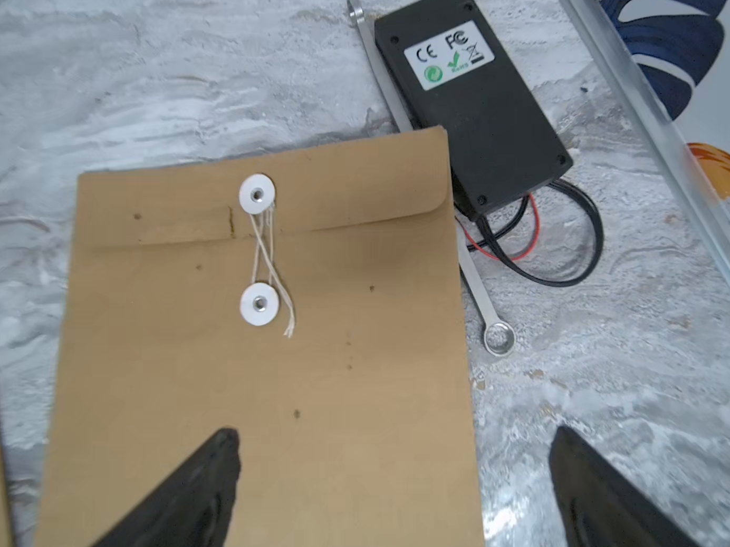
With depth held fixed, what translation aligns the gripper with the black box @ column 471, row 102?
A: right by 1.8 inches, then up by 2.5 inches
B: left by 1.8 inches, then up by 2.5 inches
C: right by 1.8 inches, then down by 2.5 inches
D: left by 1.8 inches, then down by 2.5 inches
A: right by 1.8 inches, then up by 2.5 inches

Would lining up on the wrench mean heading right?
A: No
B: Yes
B: Yes

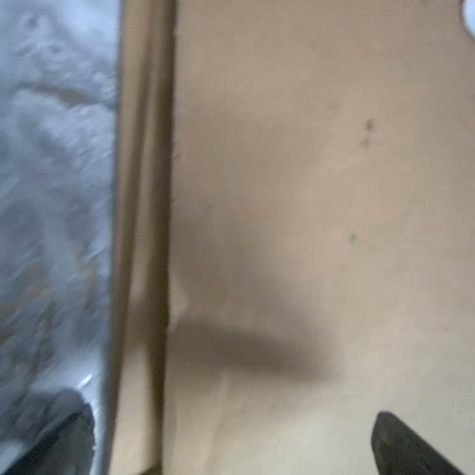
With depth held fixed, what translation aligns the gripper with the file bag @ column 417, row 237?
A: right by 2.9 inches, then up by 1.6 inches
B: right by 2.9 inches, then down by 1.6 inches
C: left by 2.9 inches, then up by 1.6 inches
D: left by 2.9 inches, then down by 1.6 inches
A: right by 2.9 inches, then up by 1.6 inches

